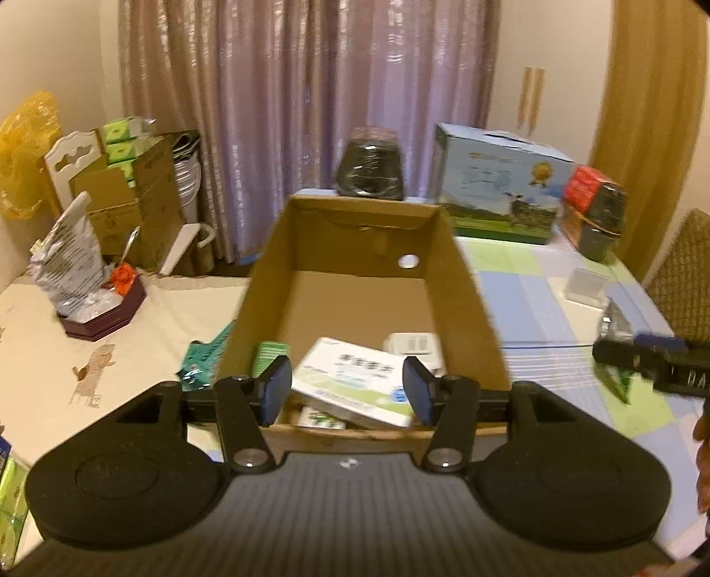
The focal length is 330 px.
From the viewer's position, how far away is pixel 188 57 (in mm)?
1135

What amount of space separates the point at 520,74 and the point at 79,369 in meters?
1.688

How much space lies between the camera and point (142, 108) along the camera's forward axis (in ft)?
4.289

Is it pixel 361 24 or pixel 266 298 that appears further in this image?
pixel 361 24

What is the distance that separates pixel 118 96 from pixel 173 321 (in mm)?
1388

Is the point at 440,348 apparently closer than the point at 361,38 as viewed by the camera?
Yes

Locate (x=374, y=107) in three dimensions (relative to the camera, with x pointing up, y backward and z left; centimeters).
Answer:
(78.9, -136.6, -11.1)

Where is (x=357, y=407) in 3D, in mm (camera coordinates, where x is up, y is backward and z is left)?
(-105, -261, -6)

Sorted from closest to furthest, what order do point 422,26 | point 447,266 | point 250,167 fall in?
point 447,266
point 422,26
point 250,167

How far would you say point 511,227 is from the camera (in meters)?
0.609

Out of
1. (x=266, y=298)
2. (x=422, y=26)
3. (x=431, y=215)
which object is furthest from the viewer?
(x=422, y=26)

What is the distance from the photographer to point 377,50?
120.5 cm

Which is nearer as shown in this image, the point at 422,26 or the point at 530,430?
the point at 530,430

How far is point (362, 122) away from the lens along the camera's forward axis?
1402mm

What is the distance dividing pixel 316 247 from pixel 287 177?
3.937 feet

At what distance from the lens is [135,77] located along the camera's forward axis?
3.894ft

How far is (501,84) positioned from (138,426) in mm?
1521

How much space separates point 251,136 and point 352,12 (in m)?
0.750

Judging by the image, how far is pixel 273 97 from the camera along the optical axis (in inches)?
51.22

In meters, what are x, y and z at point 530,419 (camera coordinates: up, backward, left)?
(-0.036, -0.071, -0.047)

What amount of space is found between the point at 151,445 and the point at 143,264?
108.5cm

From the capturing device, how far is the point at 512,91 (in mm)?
1031

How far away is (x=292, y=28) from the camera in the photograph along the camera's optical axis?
110.1 centimetres
